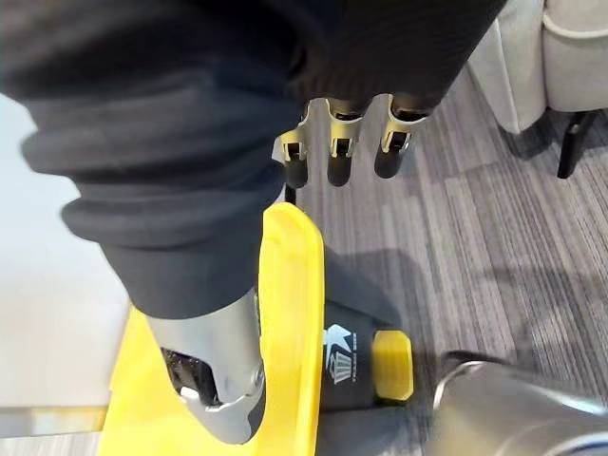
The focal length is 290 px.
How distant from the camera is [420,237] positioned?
66.7 centimetres

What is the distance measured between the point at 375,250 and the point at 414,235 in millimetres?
98

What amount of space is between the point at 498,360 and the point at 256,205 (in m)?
0.613

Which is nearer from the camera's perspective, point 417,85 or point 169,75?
point 169,75

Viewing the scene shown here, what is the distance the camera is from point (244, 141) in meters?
0.049

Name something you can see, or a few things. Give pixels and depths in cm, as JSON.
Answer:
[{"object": "pedal", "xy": [391, 366], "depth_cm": 52.9}]

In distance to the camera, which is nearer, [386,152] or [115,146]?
[115,146]

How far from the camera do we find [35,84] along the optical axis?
0.038 m

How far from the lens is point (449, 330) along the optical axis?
560mm

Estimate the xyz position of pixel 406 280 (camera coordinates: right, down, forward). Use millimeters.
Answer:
(248, 95, 648)

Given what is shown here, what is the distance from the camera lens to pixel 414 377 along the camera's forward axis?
0.560 metres

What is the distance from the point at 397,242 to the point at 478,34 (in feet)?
2.198

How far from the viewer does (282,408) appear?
0.228 meters

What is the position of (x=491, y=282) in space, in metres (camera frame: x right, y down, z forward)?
(0.378, 0.085, 0.554)

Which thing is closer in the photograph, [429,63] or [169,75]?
[169,75]

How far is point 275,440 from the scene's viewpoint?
0.221 m

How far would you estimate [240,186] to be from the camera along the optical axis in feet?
0.178

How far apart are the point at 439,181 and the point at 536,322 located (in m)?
0.353
